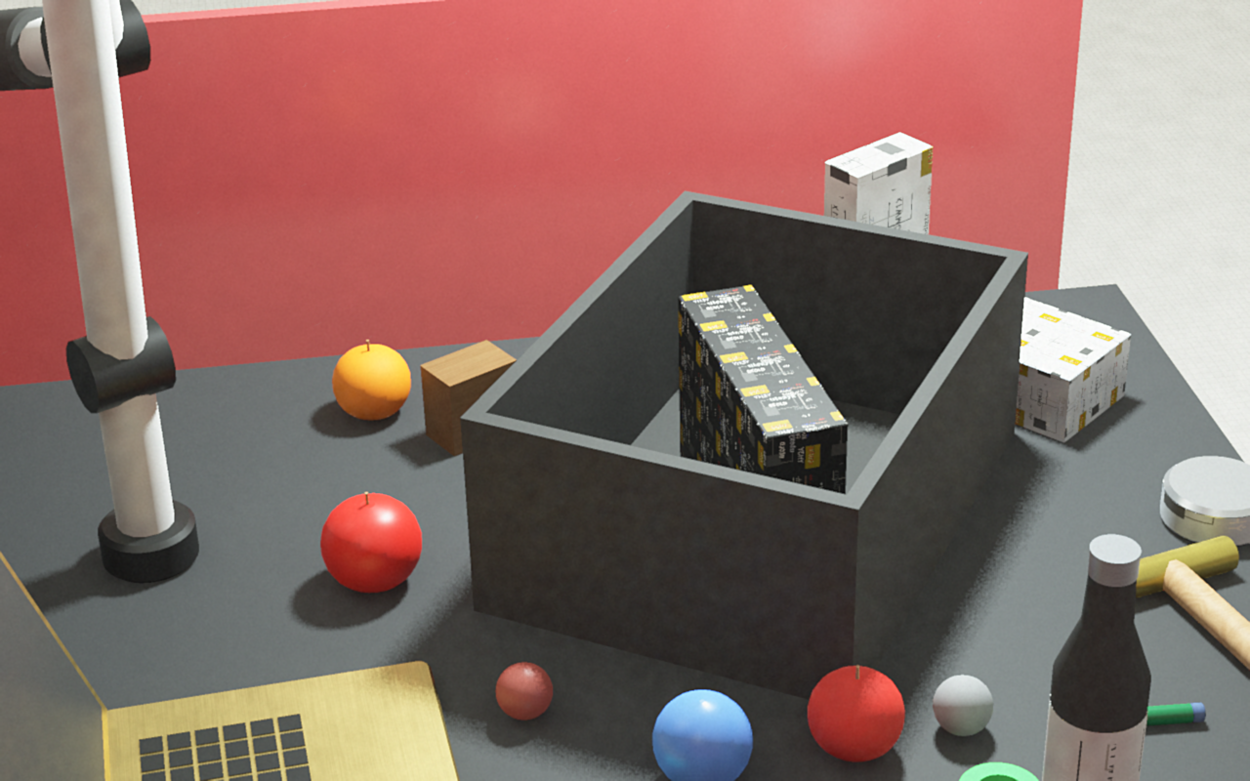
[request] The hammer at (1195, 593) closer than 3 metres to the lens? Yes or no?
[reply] Yes
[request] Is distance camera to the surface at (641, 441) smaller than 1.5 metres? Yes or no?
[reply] No
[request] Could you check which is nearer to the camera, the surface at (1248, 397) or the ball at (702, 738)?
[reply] The nearer one is the ball at (702, 738).
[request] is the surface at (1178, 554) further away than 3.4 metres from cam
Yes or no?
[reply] No
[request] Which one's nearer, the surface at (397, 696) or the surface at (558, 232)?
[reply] The surface at (397, 696), I think.
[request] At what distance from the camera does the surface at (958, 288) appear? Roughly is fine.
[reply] The camera is 1.8 metres from the surface at (958, 288).
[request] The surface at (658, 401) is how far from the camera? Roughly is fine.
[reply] About 1.9 metres.
